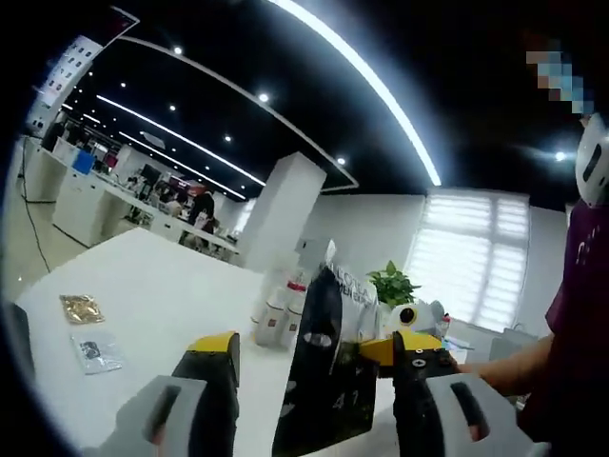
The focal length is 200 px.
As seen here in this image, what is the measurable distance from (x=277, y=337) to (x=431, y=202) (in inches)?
113.93

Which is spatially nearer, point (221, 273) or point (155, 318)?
point (155, 318)

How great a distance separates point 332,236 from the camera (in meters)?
3.46

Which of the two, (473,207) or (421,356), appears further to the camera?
(473,207)

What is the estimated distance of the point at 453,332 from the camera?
5.552 feet

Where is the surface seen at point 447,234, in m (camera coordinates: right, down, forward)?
(1.741, -0.088, 2.193)

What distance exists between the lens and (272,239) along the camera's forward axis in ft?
9.44

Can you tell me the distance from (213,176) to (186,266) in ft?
17.35

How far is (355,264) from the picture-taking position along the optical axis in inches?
116.51

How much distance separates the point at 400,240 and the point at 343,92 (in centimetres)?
204.0

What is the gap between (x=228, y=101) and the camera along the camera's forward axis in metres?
2.42

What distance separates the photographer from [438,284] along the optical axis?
2.08m

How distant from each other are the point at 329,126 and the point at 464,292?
2.69 m

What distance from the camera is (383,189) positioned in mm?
3151

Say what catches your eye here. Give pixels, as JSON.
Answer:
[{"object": "silver sachet", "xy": [96, 352]}]

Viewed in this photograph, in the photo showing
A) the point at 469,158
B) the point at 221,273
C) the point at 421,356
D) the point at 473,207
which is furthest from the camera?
the point at 473,207

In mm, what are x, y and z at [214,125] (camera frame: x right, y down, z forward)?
(-1912, -2250, 3082)

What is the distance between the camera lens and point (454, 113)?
4.396 ft
